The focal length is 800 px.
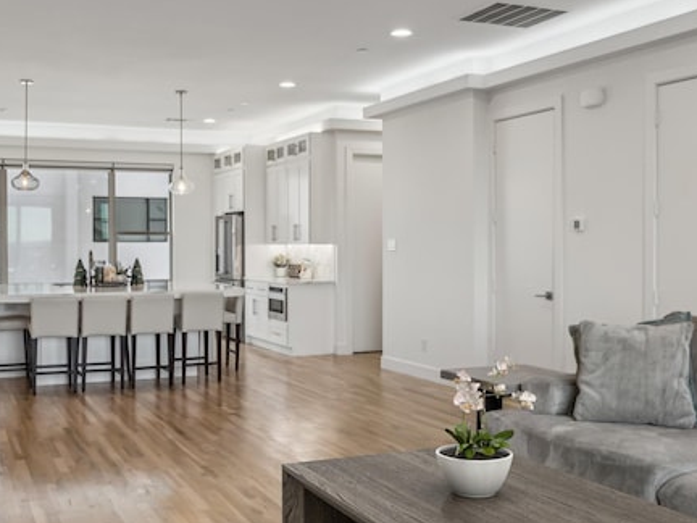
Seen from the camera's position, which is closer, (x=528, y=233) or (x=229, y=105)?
(x=528, y=233)

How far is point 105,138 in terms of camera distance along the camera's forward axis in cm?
1134

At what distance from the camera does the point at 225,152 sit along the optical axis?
11.6m

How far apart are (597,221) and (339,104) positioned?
427 cm

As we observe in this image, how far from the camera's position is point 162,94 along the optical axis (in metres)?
8.76

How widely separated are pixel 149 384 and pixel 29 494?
3422mm

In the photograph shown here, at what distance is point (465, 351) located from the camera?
7297 millimetres

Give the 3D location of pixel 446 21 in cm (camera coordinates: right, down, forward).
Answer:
(73, -179, 601)

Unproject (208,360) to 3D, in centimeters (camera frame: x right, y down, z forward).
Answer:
(-149, 106, 847)

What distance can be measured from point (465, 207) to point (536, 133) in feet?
3.16

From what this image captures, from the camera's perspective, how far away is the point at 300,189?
32.3 feet

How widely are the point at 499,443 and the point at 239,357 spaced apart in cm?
687

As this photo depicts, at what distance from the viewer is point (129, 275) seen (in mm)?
8633

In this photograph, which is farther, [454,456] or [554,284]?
[554,284]

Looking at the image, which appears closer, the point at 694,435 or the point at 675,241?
the point at 694,435

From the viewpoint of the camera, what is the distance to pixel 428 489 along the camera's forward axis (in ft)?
9.05

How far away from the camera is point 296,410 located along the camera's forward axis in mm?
6448

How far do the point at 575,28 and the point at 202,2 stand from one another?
113 inches

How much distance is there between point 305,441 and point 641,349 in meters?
2.44

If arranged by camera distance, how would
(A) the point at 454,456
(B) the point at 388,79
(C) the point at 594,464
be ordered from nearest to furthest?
(A) the point at 454,456
(C) the point at 594,464
(B) the point at 388,79

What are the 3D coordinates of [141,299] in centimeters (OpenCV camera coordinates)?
(-194, 35, 740)

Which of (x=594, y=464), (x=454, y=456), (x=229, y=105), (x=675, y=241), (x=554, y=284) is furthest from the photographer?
(x=229, y=105)

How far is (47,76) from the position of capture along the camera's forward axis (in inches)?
303
